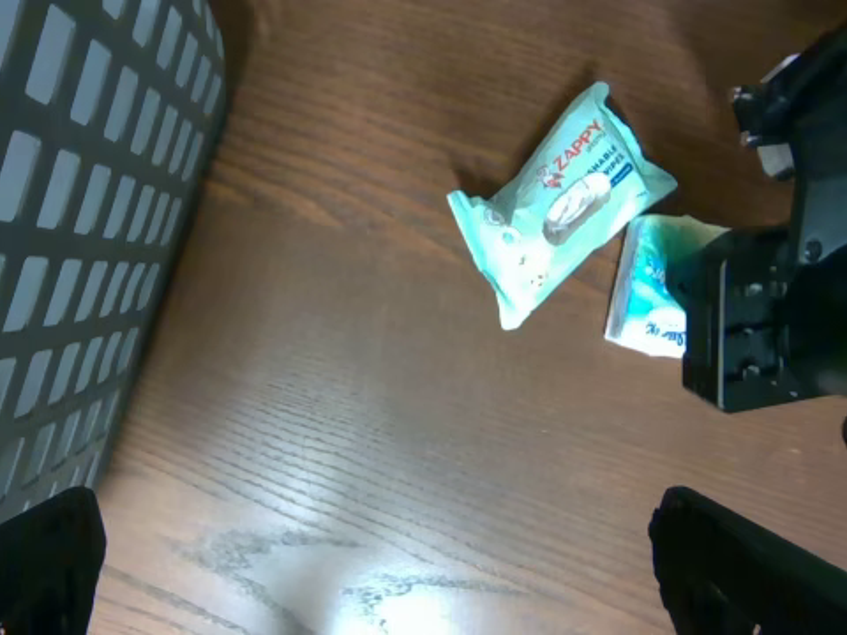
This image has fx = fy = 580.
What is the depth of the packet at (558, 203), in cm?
30.0
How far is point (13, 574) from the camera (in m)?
0.077
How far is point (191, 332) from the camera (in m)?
0.356
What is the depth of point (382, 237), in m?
0.345
